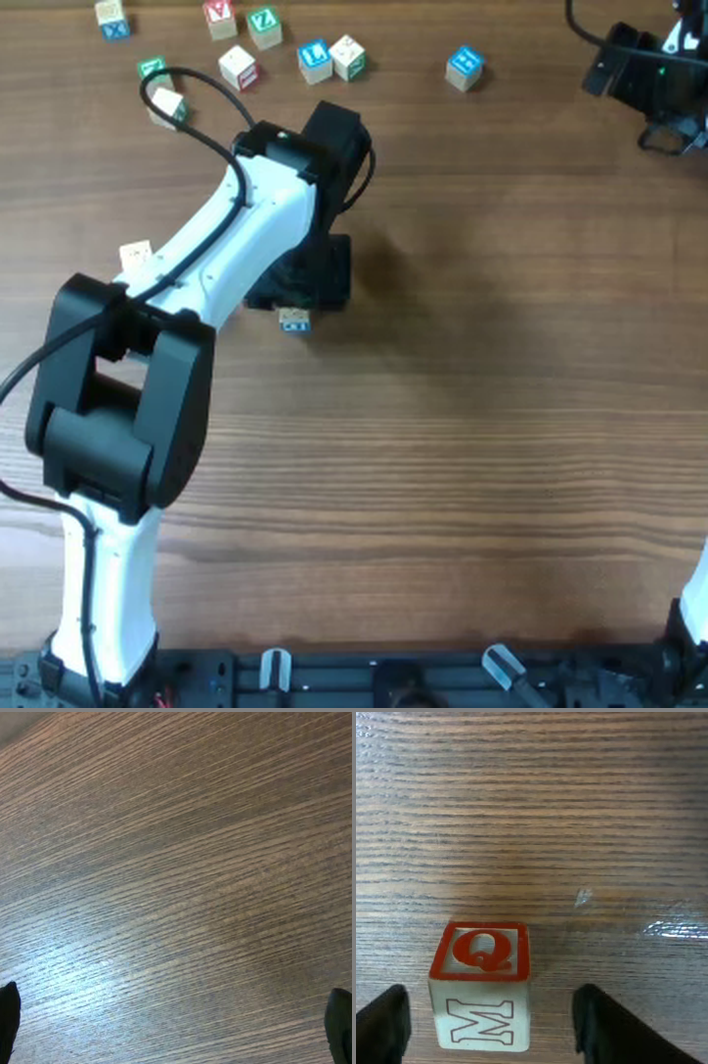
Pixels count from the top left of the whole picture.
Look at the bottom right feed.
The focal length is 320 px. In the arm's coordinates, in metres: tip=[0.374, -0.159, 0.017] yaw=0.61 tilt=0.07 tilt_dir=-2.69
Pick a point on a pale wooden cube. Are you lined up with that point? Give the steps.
Pale wooden cube: pixel (479, 986)
Spot straight below the gripper: (492, 1001)
Error right in the image ~ -0.003 m
Error up in the image ~ 0.010 m
Image right, in the arm's axes = (cos(yaw), sin(yaw)) = (cos(0.61), sin(0.61)) = (0.820, 0.573)
Image up, in the arm's axes = (-sin(yaw), cos(yaw)) = (-0.573, 0.820)
Move = error right * image right + error up * image up = -0.003 * (0.820, 0.573) + 0.010 * (-0.573, 0.820) = (-0.008, 0.006) m
New position = tip + move = (0.374, -0.159) + (-0.008, 0.006) = (0.366, -0.153) m
Distance to move = sqrt((-0.008)**2 + 0.006**2) = 0.010 m
Lined up (within 0.02 m)? 0.010 < 0.02, so yes
